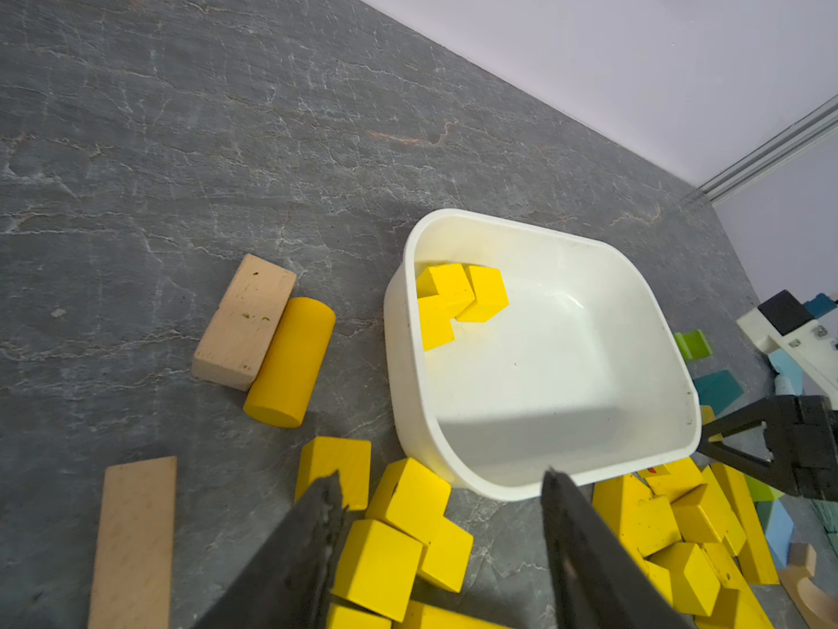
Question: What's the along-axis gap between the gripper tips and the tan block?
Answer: The tan block is 4.1 in ahead.

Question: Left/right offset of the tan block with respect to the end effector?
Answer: Around 3.8 in to the left.

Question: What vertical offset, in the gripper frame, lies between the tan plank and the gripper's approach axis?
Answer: Looks like 2.7 in down.

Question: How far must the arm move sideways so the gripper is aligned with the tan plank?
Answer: Estimate: 4.7 in to the left.

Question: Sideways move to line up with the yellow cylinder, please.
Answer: Probably 2.9 in to the left.

